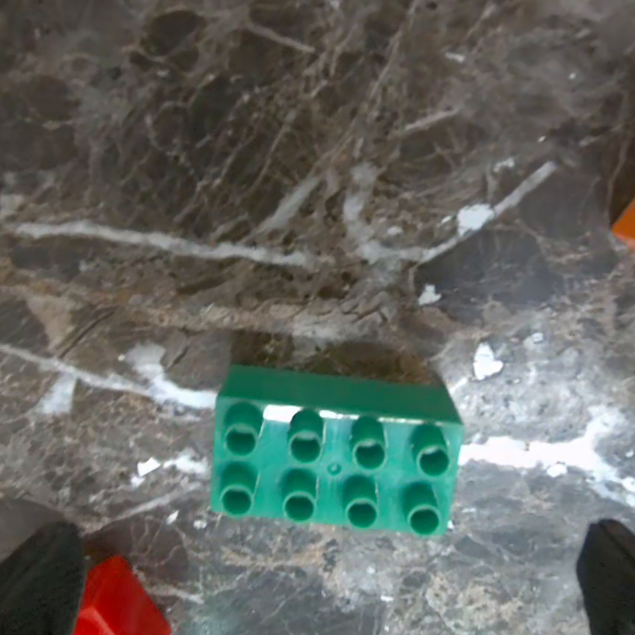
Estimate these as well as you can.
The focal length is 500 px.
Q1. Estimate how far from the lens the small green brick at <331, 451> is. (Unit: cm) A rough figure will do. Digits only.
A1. 13

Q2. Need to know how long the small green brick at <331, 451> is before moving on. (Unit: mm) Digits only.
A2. 61

